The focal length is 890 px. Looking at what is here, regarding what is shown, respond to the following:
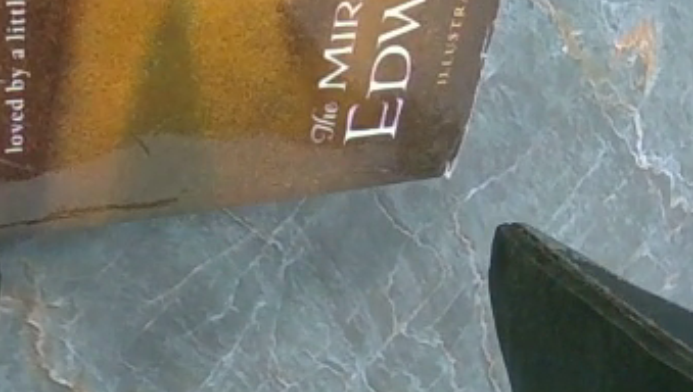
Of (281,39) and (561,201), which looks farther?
(561,201)

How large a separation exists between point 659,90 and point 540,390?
125 millimetres

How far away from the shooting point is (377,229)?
197 millimetres

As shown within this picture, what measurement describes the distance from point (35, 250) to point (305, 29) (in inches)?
2.50

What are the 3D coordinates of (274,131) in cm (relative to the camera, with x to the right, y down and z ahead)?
(-1.2, -1.1, 14.7)

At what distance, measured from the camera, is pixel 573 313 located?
0.379ft

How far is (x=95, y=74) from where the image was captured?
124 millimetres

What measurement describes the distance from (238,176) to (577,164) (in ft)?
0.349

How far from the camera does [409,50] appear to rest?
151mm

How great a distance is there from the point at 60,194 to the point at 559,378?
0.076 meters

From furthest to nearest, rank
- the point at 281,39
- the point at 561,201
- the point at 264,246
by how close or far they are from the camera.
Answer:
the point at 561,201
the point at 264,246
the point at 281,39

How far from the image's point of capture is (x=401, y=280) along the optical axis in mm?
206

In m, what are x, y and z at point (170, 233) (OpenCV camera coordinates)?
(-0.034, 0.007, 0.169)

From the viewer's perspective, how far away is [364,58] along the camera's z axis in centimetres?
14.8

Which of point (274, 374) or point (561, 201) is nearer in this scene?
point (274, 374)

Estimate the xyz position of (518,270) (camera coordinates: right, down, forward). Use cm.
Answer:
(2.5, 1.1, 13.8)

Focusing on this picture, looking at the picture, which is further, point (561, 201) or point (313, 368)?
point (561, 201)

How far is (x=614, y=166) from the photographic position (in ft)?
0.760

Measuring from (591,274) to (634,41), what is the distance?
0.114 m

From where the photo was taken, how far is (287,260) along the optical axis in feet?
0.612

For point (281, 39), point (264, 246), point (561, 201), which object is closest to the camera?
point (281, 39)

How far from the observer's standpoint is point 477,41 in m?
0.157

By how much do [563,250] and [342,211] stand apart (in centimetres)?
6.7
